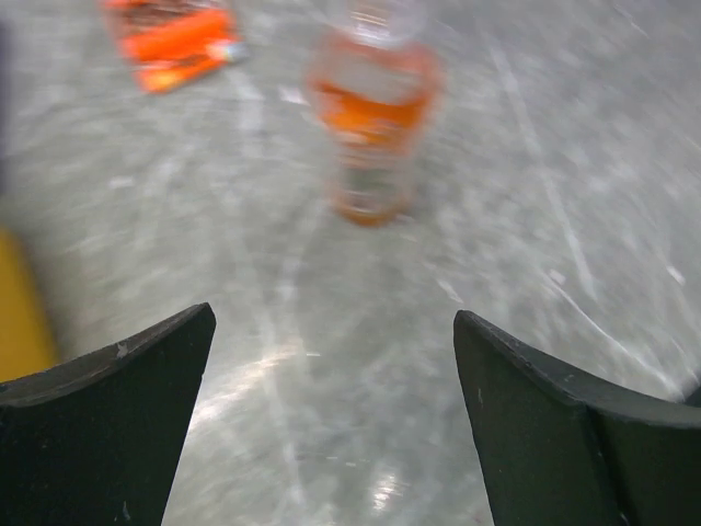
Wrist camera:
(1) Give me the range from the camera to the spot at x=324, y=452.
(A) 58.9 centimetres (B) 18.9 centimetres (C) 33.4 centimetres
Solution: C
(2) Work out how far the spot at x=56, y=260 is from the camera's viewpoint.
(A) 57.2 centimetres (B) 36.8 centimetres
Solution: B
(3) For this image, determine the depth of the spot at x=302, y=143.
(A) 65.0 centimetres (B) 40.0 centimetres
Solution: B
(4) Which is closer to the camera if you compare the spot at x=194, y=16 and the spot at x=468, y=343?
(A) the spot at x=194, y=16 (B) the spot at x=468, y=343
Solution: B
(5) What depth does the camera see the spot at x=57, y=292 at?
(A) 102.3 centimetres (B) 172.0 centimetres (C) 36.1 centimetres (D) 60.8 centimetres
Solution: C
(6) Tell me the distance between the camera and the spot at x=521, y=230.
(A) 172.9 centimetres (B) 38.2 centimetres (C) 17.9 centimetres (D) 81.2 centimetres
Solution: B
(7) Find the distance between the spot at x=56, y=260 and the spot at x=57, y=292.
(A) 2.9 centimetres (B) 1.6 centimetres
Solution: A
